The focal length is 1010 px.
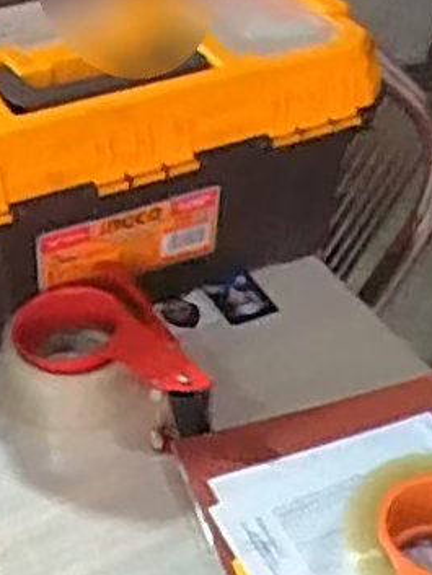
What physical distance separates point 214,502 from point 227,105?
0.277 metres

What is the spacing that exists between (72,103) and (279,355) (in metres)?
0.259

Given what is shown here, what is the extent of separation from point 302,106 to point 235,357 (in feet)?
0.645

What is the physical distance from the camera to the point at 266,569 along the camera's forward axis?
2.006ft

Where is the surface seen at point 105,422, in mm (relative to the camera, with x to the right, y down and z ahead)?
(-79, 96, 715)

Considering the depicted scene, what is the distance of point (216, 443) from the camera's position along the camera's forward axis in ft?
2.235

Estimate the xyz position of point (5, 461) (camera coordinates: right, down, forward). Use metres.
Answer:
(-0.149, 0.124, 0.709)

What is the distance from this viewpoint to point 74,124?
0.670 metres

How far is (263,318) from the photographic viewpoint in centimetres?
82.4

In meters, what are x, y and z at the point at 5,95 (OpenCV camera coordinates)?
(-0.146, -0.133, 0.702)

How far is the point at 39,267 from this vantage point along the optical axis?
0.750 m

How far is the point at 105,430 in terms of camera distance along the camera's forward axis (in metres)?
0.719

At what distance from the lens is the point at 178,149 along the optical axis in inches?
28.20

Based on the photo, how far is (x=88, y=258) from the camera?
29.77 inches

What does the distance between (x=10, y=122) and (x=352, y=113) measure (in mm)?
263

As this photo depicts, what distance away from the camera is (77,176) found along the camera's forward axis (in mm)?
685
